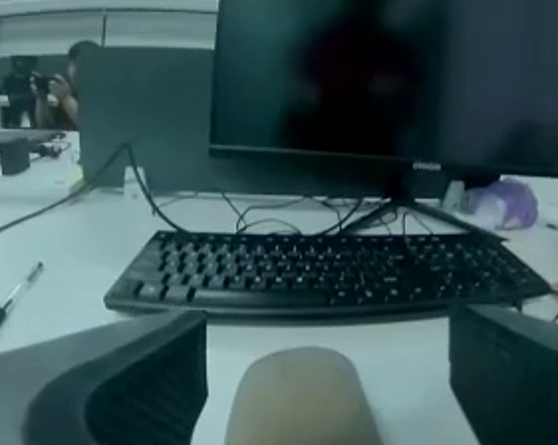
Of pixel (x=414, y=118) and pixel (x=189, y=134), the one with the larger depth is pixel (x=189, y=134).
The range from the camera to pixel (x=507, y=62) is 32cm.
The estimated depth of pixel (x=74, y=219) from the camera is 42cm.
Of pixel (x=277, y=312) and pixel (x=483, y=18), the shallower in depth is pixel (x=277, y=312).
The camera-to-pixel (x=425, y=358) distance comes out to 22cm.
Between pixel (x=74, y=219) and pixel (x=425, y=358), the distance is 48cm.
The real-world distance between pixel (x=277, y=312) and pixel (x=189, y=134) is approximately 33cm.
